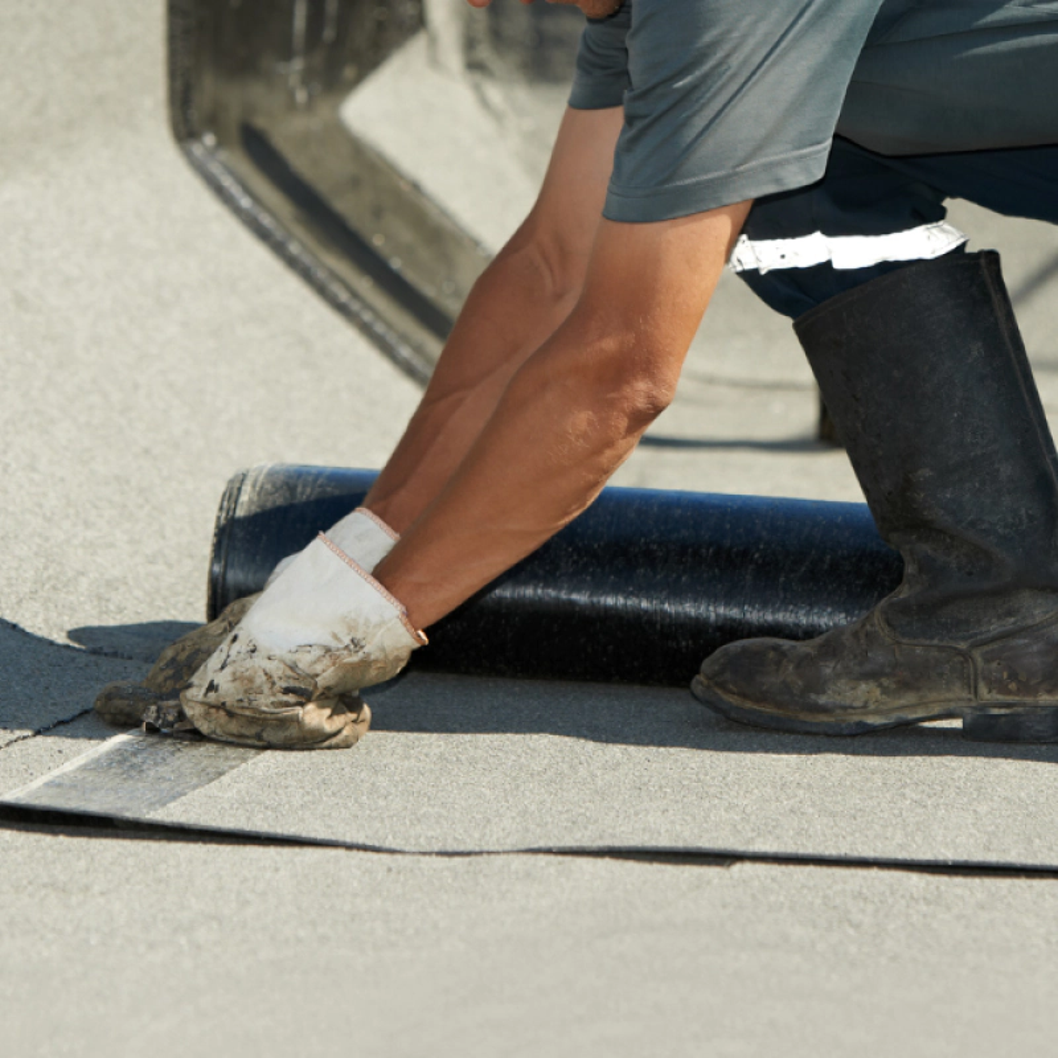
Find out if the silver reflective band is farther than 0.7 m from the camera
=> Yes
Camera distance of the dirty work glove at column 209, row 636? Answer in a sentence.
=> I'd say 1.74 m.
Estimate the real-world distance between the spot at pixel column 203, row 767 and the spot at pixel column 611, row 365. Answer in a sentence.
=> The distance is about 0.44 m.
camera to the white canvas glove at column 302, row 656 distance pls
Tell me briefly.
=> Maybe 1.63 m.
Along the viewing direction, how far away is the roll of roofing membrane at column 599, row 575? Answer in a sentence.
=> Its depth is about 1.87 m.
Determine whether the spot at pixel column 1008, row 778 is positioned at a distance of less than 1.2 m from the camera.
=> No
